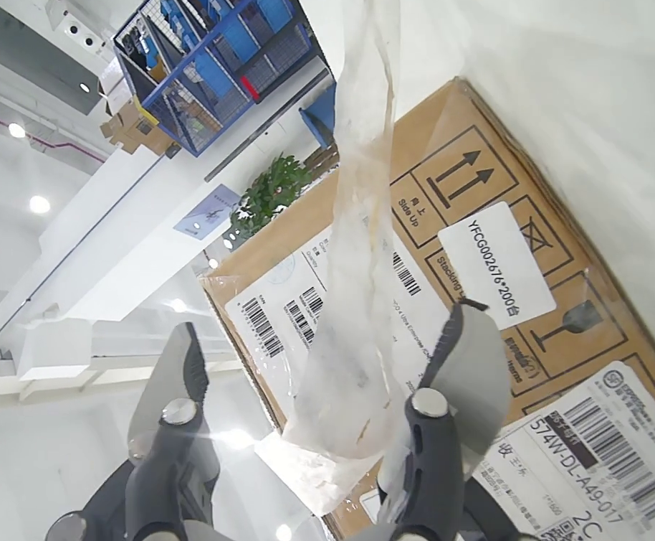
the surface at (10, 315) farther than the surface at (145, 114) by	0.95 m.
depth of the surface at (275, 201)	3.35 m.
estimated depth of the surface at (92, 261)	3.46 m.
